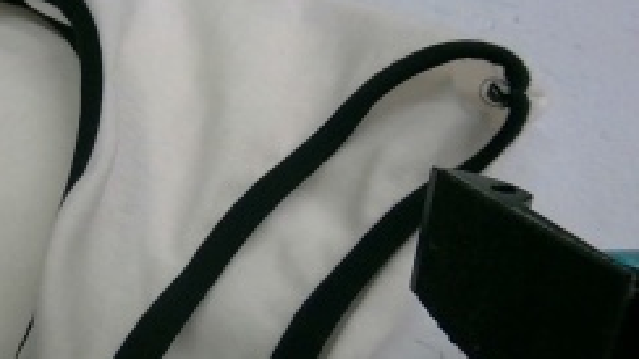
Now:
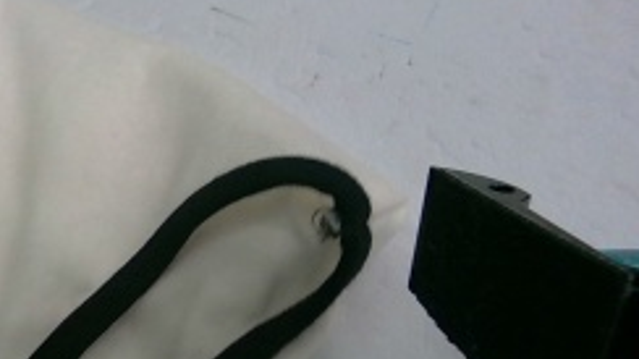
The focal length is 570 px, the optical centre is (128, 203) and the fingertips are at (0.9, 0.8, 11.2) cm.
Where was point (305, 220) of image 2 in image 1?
[473, 91]
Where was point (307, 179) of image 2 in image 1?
[478, 53]
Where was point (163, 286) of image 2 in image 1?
[345, 153]
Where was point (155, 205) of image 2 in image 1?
[326, 100]
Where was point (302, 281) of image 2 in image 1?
[469, 143]
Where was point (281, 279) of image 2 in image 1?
[451, 141]
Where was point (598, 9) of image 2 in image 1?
out of view
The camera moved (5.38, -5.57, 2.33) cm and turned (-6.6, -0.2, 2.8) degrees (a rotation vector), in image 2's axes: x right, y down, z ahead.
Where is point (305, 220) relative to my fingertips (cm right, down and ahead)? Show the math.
Match in image 1: (473, 91)
Lens distortion: small
Corrected for the turn = (473, 91) rotated by (6.6, 0.2, -2.8) degrees = (479, 3)
Shift in y = 3 - 220 = -217 px
Pixels from centre = 3 - 203 = -200 px
Depth = (focal length * move down - pixels from centre * move ahead) / shift = (570 * (-5.57) - (-200) * 2.33) / (-217) = (-3174.9 - (-466)) / (-217) = -2708.9 / (-217) = 12.5 cm
Right of the camera = (x - centre x) * depth / focal length = (305 - 128) * 12.5 / 570 = 3.9 cm
Down from the camera = (y - centre y) * depth / focal length = (220 - 203) * 12.5 / 570 = 0.4 cm
Offset = (right, down, depth) - fingertips = (3.9, 0.4, 12.5) - (0.9, 0.8, 11.2) = (3.0, -0.4, 1.3) cm
If I closed now, would that point be between the fingertips? maybe
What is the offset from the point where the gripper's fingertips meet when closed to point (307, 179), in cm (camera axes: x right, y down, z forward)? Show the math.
Match in image 1: (478, 53)
Lens distortion: small
Corrected for the turn = (478, 53) rotated by (6.6, 0.2, -2.8) degrees = (485, -38)
Shift in y = -38 - 179 = -217 px
Pixels from centre = -38 - 203 = -241 px
Depth = (focal length * move down - pixels from centre * move ahead) / shift = (570 * (-5.57) - (-241) * 2.33) / (-217) = (-3174.9 - (-561.53)) / (-217) = -2613.37 / (-217) = 12.0 cm
Right of the camera = (x - centre x) * depth / focal length = (307 - 128) * 12.0 / 570 = 3.8 cm
Down from the camera = (y - centre y) * depth / focal length = (179 - 203) * 12.0 / 570 = -0.5 cm
Offset = (right, down, depth) - fingertips = (3.8, -0.5, 12.0) - (0.9, 0.8, 11.2) = (2.9, -1.3, 0.8) cm
If I closed now, would that point be between the fingertips? maybe
